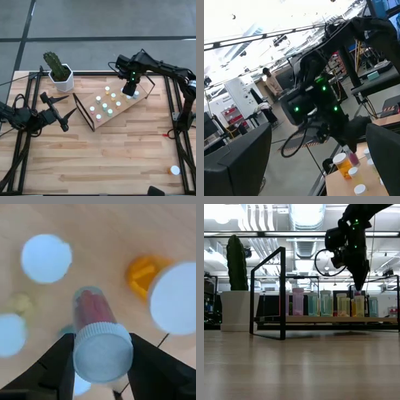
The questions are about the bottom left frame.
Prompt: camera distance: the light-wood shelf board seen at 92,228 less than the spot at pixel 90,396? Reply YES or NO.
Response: YES.

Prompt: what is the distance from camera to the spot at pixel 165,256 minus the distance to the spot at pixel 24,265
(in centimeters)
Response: The gap is 7.5 cm.

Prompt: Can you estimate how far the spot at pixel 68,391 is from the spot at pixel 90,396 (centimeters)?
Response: I'd say 22.4 cm.

